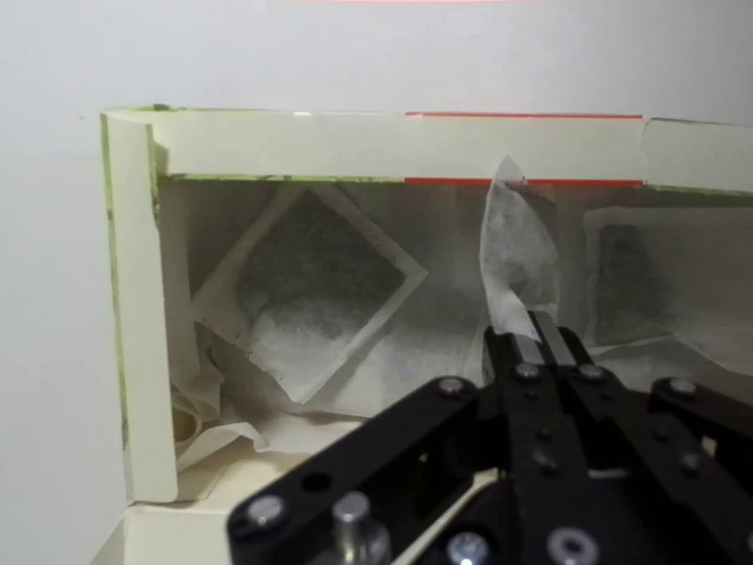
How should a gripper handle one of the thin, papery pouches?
Pinch it gently by its edge and lift slowly so the thin paper doesn't tear.
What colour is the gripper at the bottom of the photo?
The gripper is mostly black.
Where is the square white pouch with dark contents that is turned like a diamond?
inside the open box
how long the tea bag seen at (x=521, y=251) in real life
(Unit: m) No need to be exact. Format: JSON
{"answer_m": 0.05}
